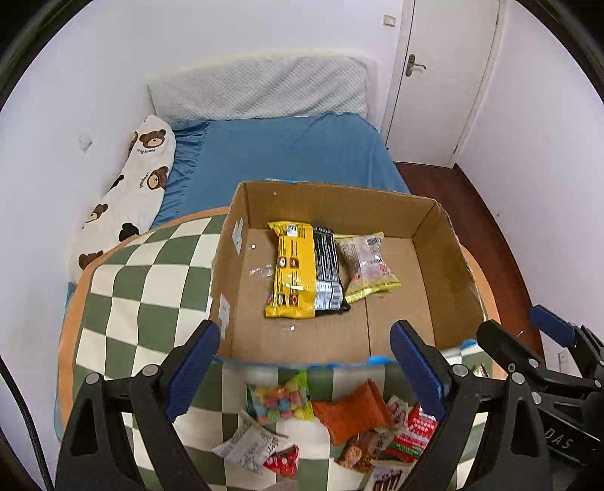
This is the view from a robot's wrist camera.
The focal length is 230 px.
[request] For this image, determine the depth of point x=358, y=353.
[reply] 284 millimeters
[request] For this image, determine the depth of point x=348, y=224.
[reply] 362 millimeters
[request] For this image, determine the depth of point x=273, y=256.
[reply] 343 millimeters
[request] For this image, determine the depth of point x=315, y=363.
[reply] 272 millimeters
